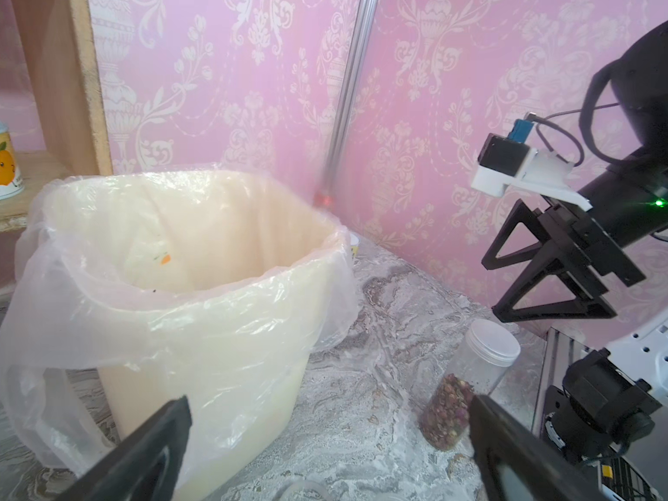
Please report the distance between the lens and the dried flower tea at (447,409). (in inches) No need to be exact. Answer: approximately 15 inches
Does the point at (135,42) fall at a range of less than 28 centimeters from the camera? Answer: no
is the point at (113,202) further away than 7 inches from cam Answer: yes
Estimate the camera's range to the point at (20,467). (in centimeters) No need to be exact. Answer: approximately 29 centimeters
